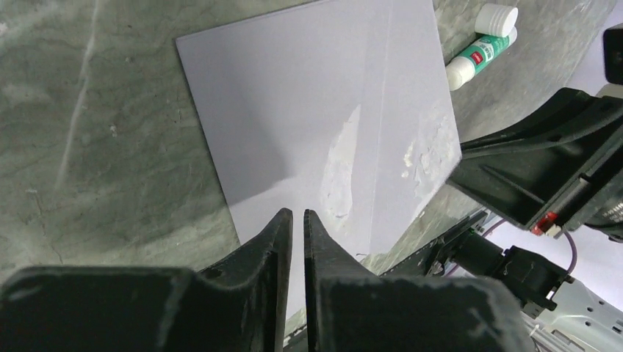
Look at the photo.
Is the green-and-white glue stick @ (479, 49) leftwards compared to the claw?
no

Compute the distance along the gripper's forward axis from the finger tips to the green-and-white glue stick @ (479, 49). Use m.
0.136

